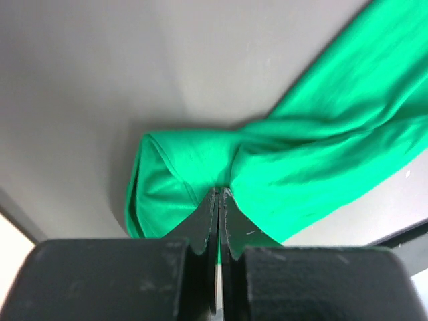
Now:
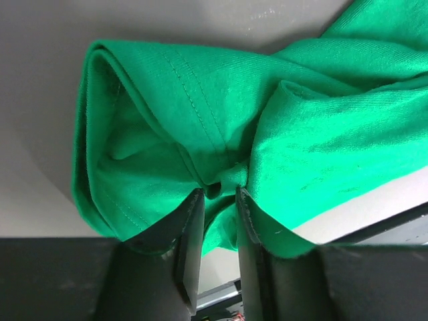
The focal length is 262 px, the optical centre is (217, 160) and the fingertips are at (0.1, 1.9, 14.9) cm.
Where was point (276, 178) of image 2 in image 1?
[250, 204]
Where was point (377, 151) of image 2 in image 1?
[315, 182]
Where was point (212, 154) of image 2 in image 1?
[205, 188]
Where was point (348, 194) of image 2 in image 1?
[309, 218]
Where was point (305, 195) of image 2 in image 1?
[276, 218]
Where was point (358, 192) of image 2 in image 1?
[317, 216]
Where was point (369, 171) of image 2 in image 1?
[318, 200]
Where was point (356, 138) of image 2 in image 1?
[298, 174]
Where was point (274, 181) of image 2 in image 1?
[249, 206]
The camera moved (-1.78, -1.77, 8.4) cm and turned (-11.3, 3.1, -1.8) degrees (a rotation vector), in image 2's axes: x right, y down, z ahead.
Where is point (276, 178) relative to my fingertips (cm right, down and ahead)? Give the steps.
Same point in image 1: (250, 204)
Lens distortion: small
Corrected for the turn = (250, 204) rotated by (11.3, -3.1, 1.8) degrees = (235, 153)
Disparity in x = 235 − 276 = -41 px
Pixels from centre = 235 − 217 = 18 px
Depth = (focal length × move right − pixels from centre × move ahead) ÷ disparity = (262 × (-1.78) − 18 × 8.4) ÷ (-41) = (-466.36 − 151.2) ÷ (-41) = -617.56 ÷ (-41) = 15.1 cm
Right of the camera = (x − centre x) × depth ÷ focal length = (276 − 217) × 15.1 ÷ 262 = 3.4 cm
Down from the camera = (y − centre y) × depth ÷ focal length = (178 − 160) × 15.1 ÷ 262 = 1.0 cm
Offset = (right, down, depth) − fingertips = (3.4, 1.0, 15.1) − (0.1, 1.9, 14.9) = (3.3, -0.9, 0.2) cm
Between the fingers? maybe
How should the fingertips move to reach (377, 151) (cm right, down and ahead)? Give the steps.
Same point in image 1: (315, 182)
Lens distortion: small
Corrected for the turn = (315, 182) rotated by (11.3, -3.1, 1.8) degrees = (299, 133)
Disparity in x = 299 − 377 = -78 px
Pixels from centre = 299 − 217 = 82 px
Depth = (focal length × move right − pixels from centre × move ahead) ÷ disparity = (262 × (-1.78) − 82 × 8.4) ÷ (-78) = (-466.36 − 688.8) ÷ (-78) = -1155.16 ÷ (-78) = 14.8 cm
Right of the camera = (x − centre x) × depth ÷ focal length = (377 − 217) × 14.8 ÷ 262 = 9.0 cm
Down from the camera = (y − centre y) × depth ÷ focal length = (151 − 160) × 14.8 ÷ 262 = -0.5 cm
Offset = (right, down, depth) − fingertips = (9.0, -0.5, 14.8) − (0.1, 1.9, 14.9) = (8.9, -2.4, -0.1) cm
Between the fingers? no
